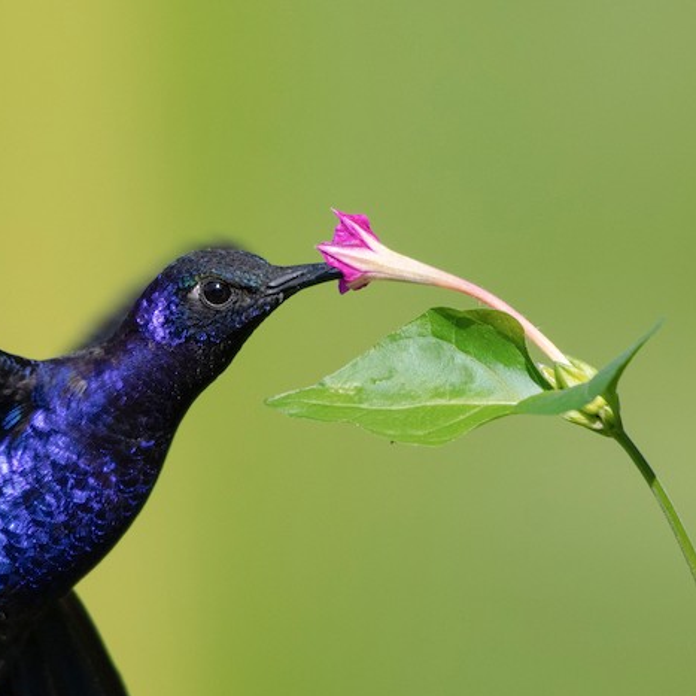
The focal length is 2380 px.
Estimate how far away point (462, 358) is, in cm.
30.2
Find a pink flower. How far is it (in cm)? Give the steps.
Position in the image: (400, 267)
Opposite edges: (322, 243), (568, 356)
Size in pixels = sqrt((568 - 322)^2 + (356 - 243)^2) = 271 px
Physical size ≈ 3.7 cm
Distance from the camera = focal length * physical size / size in pixels = 2380 * 3.7 / 271 = 32.5 cm
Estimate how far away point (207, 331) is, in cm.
35.9
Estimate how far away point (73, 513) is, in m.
0.373
